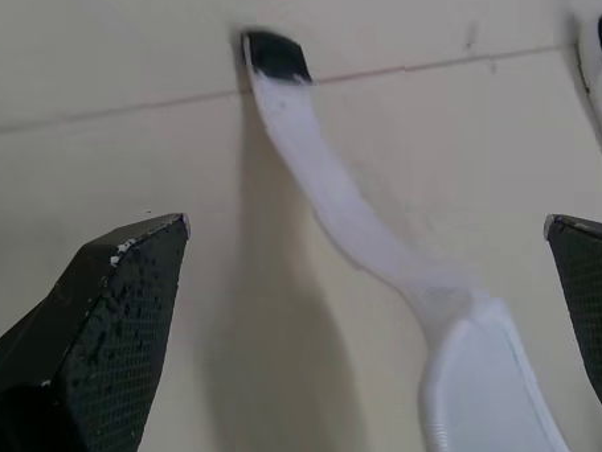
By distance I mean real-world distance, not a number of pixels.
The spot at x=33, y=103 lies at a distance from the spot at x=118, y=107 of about 2.2 cm.
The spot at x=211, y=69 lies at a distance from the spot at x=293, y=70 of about 3.0 cm.
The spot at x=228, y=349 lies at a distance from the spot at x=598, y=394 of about 9.4 cm.
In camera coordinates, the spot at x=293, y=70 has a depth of 18.6 cm.
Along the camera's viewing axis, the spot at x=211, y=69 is 17.4 cm out.
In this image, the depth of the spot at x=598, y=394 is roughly 8.3 cm.
